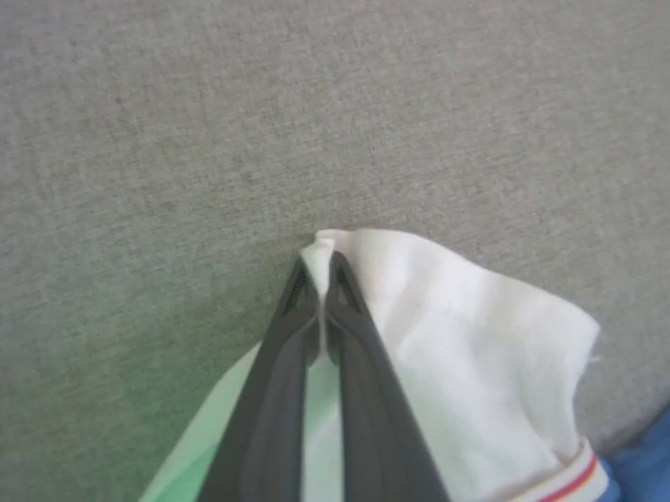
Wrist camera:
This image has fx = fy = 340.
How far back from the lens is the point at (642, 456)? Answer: about 0.11 m
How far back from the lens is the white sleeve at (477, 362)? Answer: about 0.10 m
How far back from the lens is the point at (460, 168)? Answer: about 0.11 m
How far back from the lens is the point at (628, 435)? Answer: about 0.12 m
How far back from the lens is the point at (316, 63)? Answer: about 0.10 m
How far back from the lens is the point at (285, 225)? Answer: about 0.10 m
